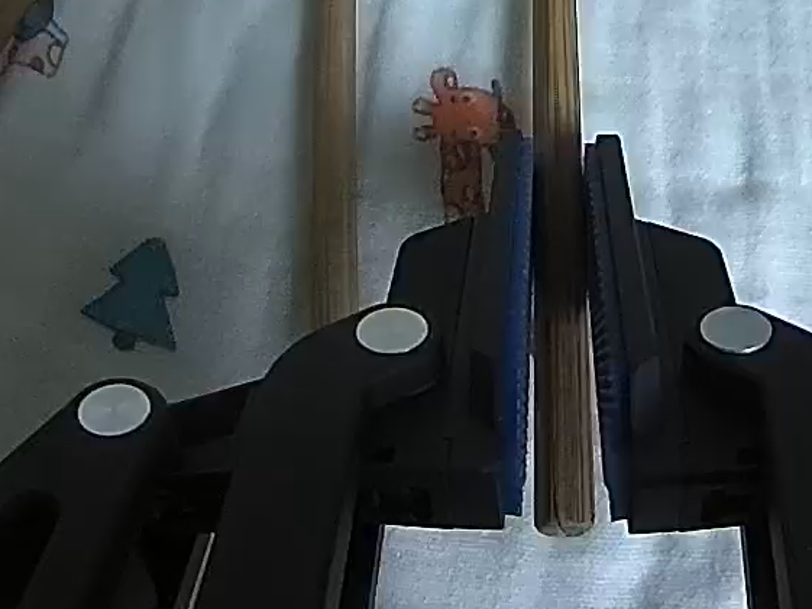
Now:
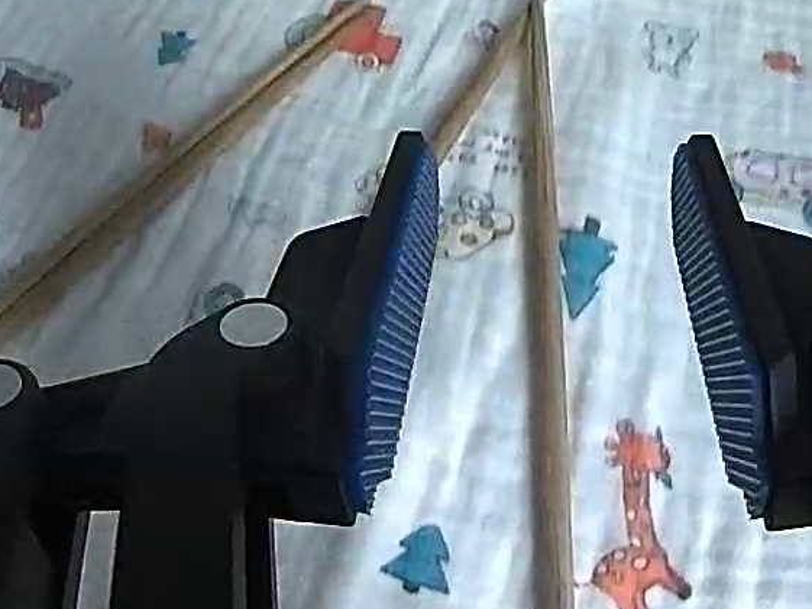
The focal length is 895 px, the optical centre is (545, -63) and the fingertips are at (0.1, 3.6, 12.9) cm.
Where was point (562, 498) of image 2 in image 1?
[346, 174]
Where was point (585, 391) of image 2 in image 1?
[386, 26]
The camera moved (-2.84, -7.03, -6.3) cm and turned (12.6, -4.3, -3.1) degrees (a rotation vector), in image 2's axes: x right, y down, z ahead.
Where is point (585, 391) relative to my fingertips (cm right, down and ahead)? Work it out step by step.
In image 1: (386, 26)
Lens distortion: too large to triangulate
Depth ≈ 21.2 cm
Right of the camera ≈ 1.0 cm
Down from the camera ≈ 11.9 cm
From the fingertips = (right, down, depth) - fingertips = (1.0, 11.9, 21.2) - (0.1, 3.6, 12.9) = (0.9, 8.3, 8.3) cm
Between the fingers? no
